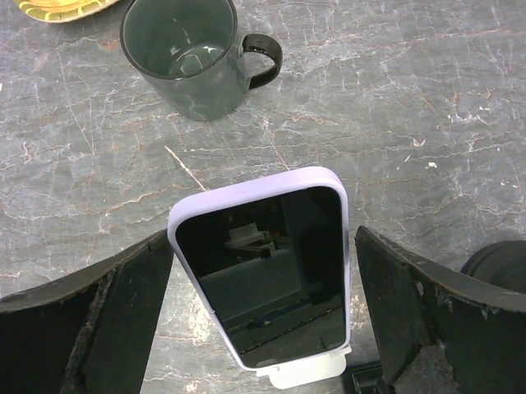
<question>If the white stand @ (304,371) is the reference, is the phone closer to the camera or farther away?</question>
<answer>Closer</answer>
<question>Is the gripper currently left of the white stand @ (304,371)? (Y/N)</question>
<answer>Y</answer>
<question>To bring the dark green mug to the white stand @ (304,371), is the motion to the right or to the left in the image?</question>
<answer>Right</answer>
<question>What is the depth of the dark green mug relative to the phone, as seen from the camera: closer or farther?</question>
<answer>Farther</answer>
<question>To bring the dark green mug over to the phone, does the robot need to move it down or up in the image?</question>
<answer>Down</answer>
